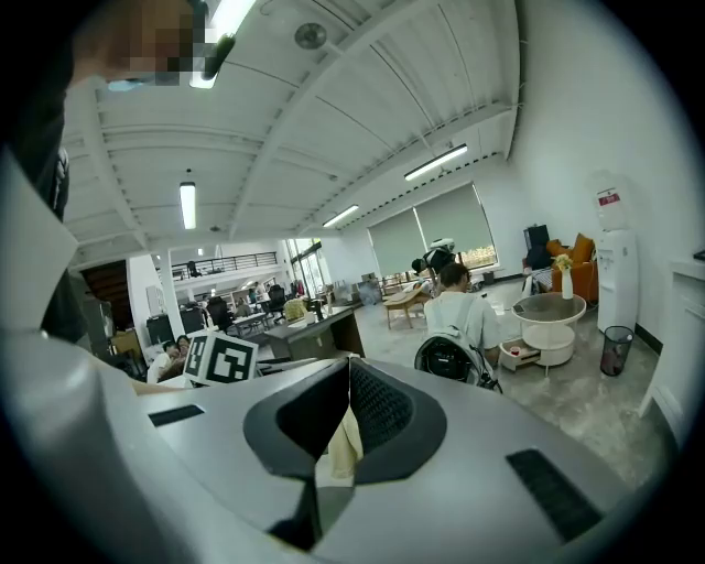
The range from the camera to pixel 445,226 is 3.88 metres.
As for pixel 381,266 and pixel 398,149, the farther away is pixel 381,266.
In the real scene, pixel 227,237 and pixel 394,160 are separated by 3.75 metres, point to point.
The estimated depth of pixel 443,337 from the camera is 0.73 metres.
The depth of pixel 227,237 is 3.15 metres.
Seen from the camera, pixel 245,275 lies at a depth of 4.05 metres.
